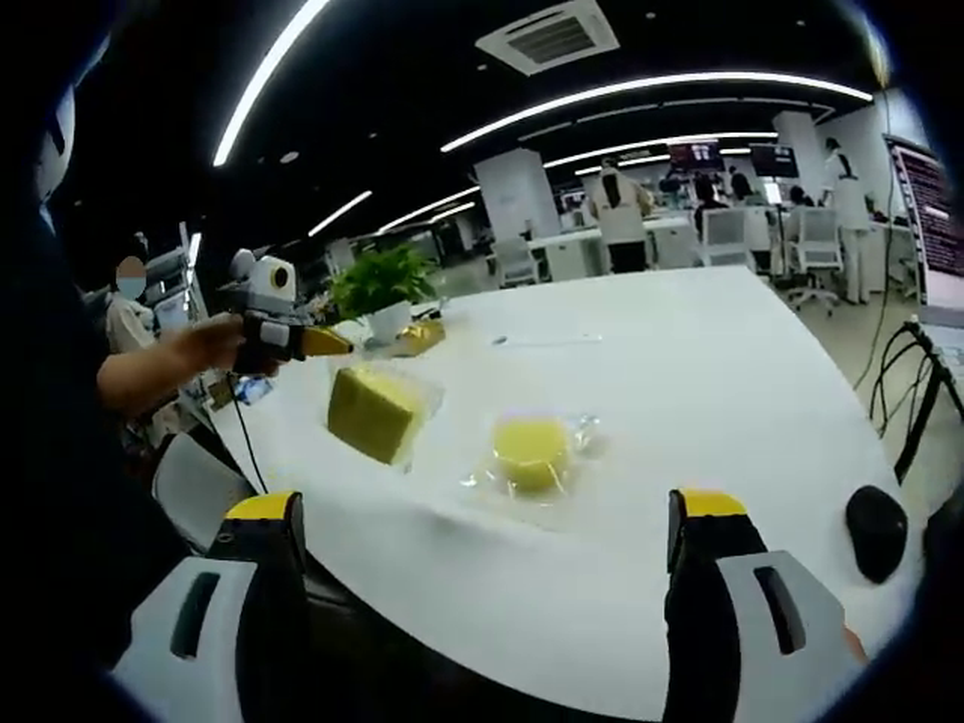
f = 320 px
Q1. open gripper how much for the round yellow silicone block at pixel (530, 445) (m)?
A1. 0.073 m, roughly.

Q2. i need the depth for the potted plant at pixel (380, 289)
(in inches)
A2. About 36.7 in from the camera.

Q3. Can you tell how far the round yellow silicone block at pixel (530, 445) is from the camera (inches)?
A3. It's 12.6 in away.

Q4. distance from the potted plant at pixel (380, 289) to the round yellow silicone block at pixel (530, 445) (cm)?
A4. 77.5 cm or so.

